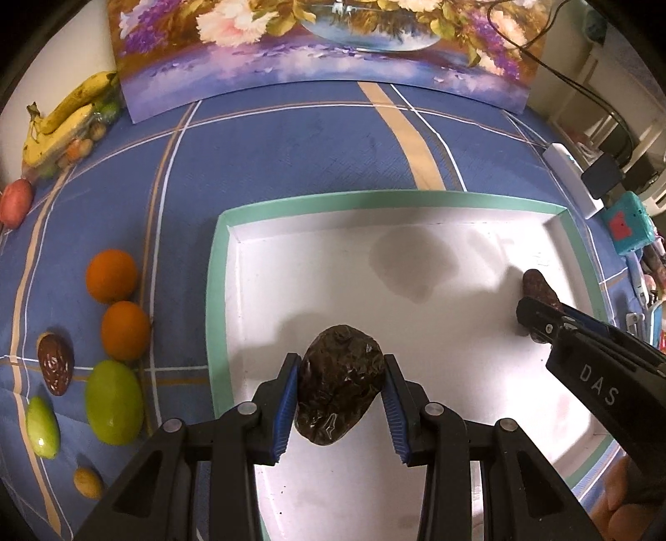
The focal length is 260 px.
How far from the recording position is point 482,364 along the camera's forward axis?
0.137 m

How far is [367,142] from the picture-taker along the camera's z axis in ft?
0.596

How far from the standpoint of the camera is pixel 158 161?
16.6cm

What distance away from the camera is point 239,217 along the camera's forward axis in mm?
126

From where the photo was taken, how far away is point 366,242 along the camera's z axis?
0.155 metres

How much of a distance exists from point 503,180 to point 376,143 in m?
0.128

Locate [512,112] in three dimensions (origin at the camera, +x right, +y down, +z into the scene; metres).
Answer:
(0.293, -0.301, 0.269)

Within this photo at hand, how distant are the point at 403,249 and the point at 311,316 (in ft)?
0.233

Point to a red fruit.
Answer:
(16, 203)

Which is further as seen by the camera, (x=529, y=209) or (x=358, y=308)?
(x=529, y=209)

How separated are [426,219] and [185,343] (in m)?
0.172

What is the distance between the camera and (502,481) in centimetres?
4.3

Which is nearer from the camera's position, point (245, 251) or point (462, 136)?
point (245, 251)

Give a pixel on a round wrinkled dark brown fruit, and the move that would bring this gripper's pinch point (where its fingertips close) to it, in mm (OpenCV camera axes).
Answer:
(338, 389), offset (1, 4, -35)

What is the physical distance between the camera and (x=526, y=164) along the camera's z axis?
0.705 ft

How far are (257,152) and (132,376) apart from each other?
0.590 feet

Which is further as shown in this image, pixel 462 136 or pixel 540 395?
pixel 462 136

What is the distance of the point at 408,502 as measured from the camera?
106 millimetres

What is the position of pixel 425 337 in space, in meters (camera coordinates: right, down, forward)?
(0.051, 0.026, 0.140)
